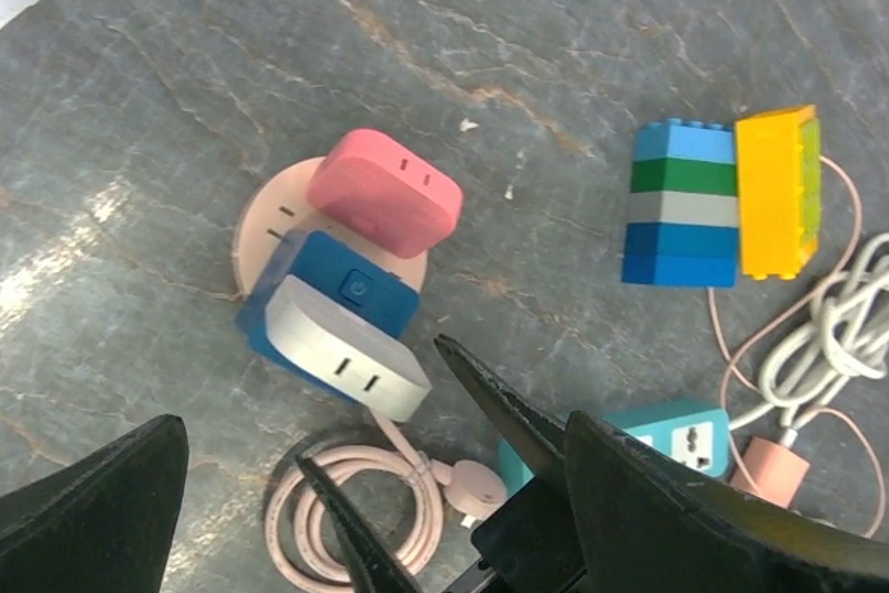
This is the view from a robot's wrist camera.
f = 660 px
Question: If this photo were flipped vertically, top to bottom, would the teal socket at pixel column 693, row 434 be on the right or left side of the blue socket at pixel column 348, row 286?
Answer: Right.

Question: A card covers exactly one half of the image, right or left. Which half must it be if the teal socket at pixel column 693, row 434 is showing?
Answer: Left.

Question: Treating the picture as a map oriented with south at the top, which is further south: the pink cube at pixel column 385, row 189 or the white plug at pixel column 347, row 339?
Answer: The pink cube.

